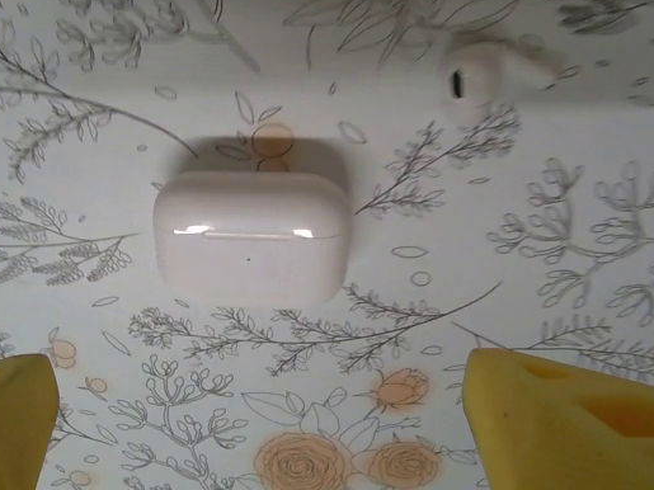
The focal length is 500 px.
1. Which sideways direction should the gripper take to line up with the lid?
left
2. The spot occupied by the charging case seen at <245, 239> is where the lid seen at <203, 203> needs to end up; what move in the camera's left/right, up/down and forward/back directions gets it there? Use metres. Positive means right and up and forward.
[0.012, -0.010, 0.001]
